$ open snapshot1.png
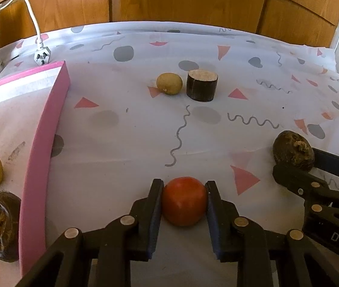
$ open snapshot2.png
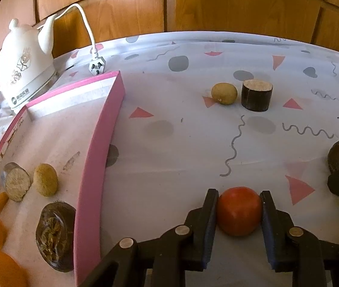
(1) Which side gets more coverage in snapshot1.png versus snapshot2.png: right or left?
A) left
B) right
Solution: B
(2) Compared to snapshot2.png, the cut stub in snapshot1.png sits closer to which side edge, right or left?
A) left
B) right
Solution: A
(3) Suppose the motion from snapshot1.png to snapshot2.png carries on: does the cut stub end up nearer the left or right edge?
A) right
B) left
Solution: A
